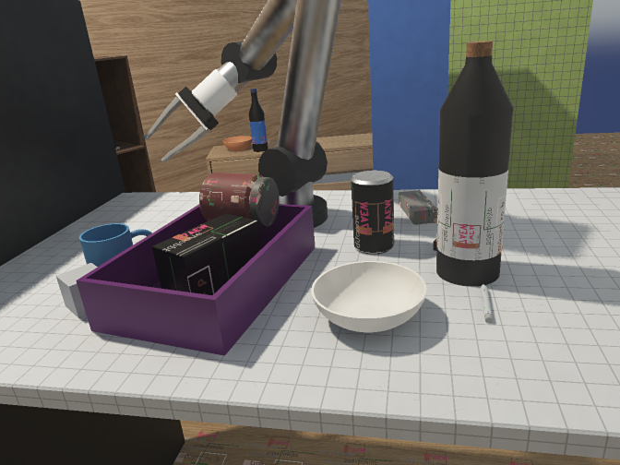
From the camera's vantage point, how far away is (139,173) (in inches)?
67.15

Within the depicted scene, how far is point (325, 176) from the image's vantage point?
259.7 centimetres

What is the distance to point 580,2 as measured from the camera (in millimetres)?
2152

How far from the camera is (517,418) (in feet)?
1.465

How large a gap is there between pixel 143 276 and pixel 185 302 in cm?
18.9

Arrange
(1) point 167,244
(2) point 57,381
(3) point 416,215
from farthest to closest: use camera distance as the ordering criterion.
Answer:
1. (3) point 416,215
2. (1) point 167,244
3. (2) point 57,381

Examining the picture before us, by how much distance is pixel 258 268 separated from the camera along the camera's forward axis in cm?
63.3

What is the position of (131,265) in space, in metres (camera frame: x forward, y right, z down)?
(0.691, -0.251, 0.046)

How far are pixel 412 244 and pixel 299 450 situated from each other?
944 mm

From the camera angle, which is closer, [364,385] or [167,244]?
[364,385]

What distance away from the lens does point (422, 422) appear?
1.497 feet

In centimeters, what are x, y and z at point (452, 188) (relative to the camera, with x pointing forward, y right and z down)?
(62.8, 18.3, -5.6)

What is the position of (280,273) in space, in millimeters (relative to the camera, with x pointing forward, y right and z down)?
(700, -41, 59)

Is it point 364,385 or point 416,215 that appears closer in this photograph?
point 364,385

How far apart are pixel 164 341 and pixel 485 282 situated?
42.7 centimetres

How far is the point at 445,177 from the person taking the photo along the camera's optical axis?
24.96 inches

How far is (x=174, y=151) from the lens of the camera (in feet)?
3.709

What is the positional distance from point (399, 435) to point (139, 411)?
10.77 inches

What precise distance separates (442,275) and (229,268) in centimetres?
29.8

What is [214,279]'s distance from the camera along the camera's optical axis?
25.58 inches

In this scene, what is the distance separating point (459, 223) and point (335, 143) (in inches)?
75.15

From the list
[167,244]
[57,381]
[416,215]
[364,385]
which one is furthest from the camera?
[416,215]

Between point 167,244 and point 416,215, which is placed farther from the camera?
point 416,215
